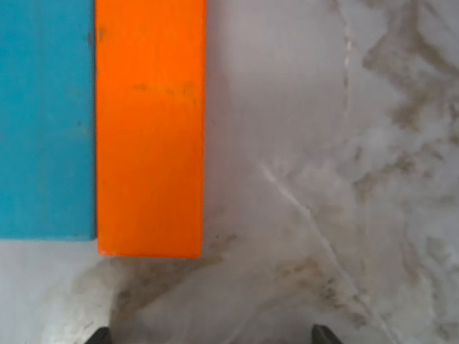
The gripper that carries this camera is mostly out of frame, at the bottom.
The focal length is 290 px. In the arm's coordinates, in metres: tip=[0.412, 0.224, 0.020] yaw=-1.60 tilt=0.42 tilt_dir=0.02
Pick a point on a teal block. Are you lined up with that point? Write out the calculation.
Teal block: pixel (39, 91)
Where the gripper would land: (215, 338)
Offset right in the image ≈ -0.048 m
Offset up in the image ≈ 0.073 m
Image right, in the arm's axes = (cos(yaw), sin(yaw)) = (cos(-1.60), sin(-1.60)) = (-0.029, -1.000)
Image up, in the arm's axes = (-sin(yaw), cos(yaw)) = (1.000, -0.029)
Move = offset right · image right + offset up · image up = -0.048 · (-0.029, -1.000) + 0.073 · (1.000, -0.029) = (0.074, 0.046) m
Target = tip + move = (0.412, 0.224) + (0.074, 0.046) = (0.486, 0.270) m
Length of the move = √(0.074² + 0.046²) = 0.087 m
Lined up (within 0.02 m)? 0.087 ≥ 0.02, so no
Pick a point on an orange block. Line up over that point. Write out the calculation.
Orange block: pixel (149, 100)
Where the gripper would land: (215, 338)
Offset right in the image ≈ -0.018 m
Offset up in the image ≈ 0.071 m
Image right, in the arm's axes = (cos(yaw), sin(yaw)) = (cos(-1.60), sin(-1.60)) = (-0.029, -1.000)
Image up, in the arm's axes = (-sin(yaw), cos(yaw)) = (1.000, -0.029)
Move = offset right · image right + offset up · image up = -0.018 · (-0.029, -1.000) + 0.071 · (1.000, -0.029) = (0.072, 0.016) m
Target = tip + move = (0.412, 0.224) + (0.072, 0.016) = (0.484, 0.240) m
Length of the move = √(0.072² + 0.016²) = 0.074 m
Lined up already (within 0.02 m)? 0.074 ≥ 0.02, so no
